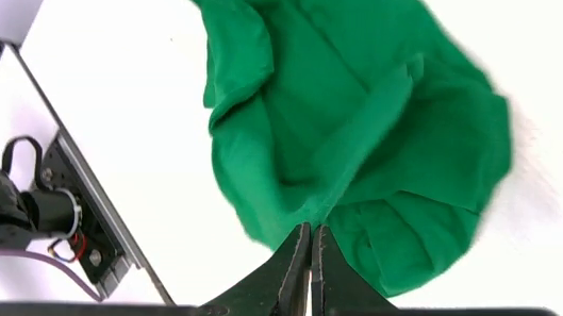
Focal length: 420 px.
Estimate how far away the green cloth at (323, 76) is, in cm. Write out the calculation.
True size ≈ 21.2 cm
Edge pixels: (209, 129), (437, 24)
Apparent size = √((437 - 209)² + (129 - 24)²) = 251 px
Distance from the camera = focal length × true size / apparent size = 420 × 21.2 / 251 = 35.5 cm
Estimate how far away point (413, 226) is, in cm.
30.9
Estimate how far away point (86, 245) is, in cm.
54.1
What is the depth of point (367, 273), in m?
0.337
